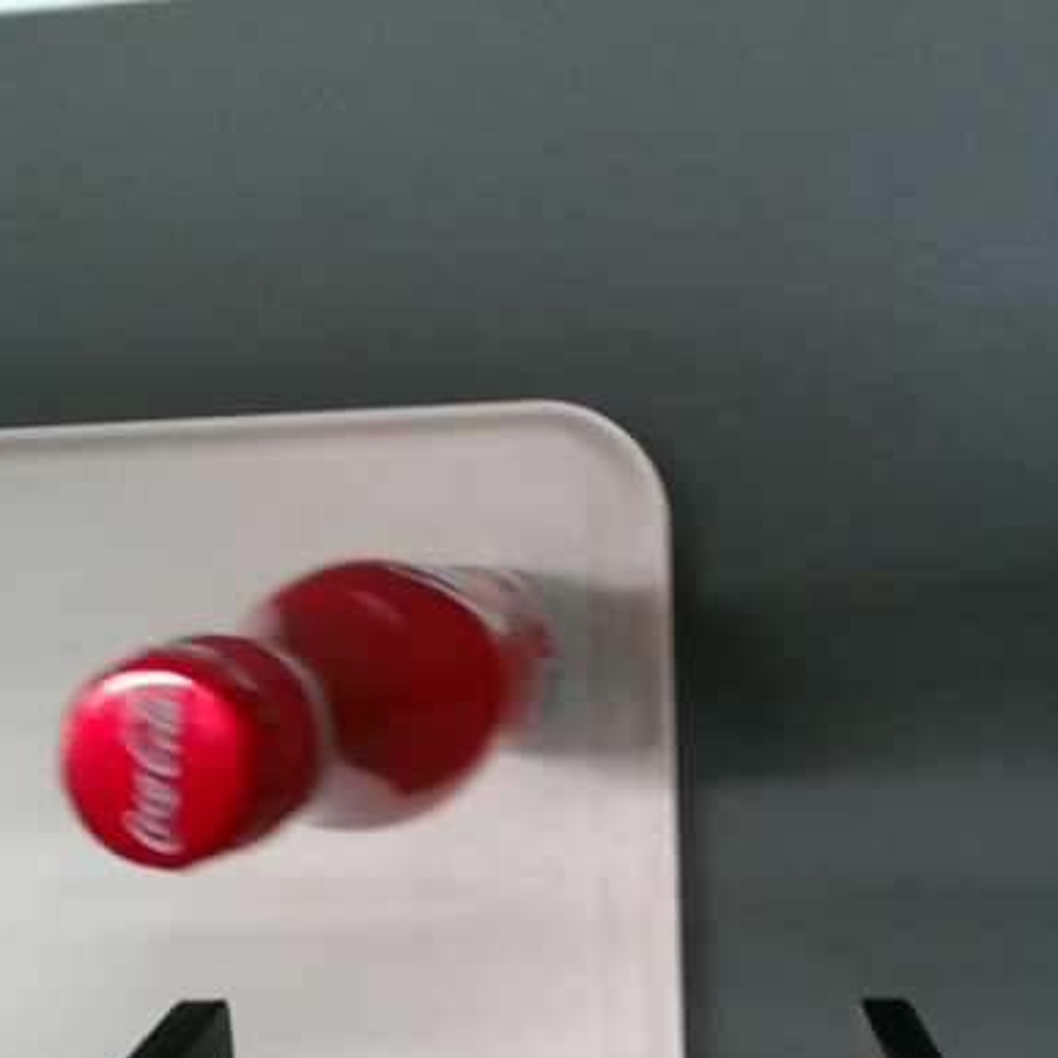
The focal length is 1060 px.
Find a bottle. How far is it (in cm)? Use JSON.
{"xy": [371, 683], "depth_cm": 16.6}
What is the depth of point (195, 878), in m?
0.32
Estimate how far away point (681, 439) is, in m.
0.30
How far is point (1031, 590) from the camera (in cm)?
29.3
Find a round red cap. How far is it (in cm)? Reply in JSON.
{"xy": [193, 741], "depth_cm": 12.5}
